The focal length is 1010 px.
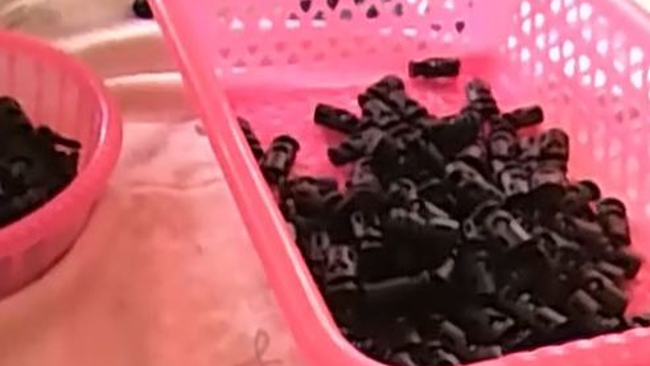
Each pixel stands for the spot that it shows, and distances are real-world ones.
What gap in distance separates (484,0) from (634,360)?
29.7cm

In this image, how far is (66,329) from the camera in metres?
0.374

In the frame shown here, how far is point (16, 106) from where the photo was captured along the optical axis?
0.459 metres

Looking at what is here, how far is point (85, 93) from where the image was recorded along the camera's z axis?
0.436 metres

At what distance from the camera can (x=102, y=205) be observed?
42.7 cm

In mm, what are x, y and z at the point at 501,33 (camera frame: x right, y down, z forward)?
(96, -81, 553)

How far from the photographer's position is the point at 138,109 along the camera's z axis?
0.493m

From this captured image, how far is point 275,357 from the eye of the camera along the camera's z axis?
37.2 cm

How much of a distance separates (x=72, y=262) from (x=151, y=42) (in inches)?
6.29

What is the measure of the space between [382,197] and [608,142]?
11.9 centimetres

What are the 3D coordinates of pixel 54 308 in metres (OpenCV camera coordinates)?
(-0.103, 0.048, 0.380)

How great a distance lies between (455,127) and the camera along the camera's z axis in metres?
0.468

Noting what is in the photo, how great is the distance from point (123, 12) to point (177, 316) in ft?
0.861

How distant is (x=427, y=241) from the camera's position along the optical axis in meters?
0.396

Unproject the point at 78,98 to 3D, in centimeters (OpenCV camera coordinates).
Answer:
(-10.8, -3.7, 44.0)

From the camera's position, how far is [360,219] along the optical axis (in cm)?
40.9
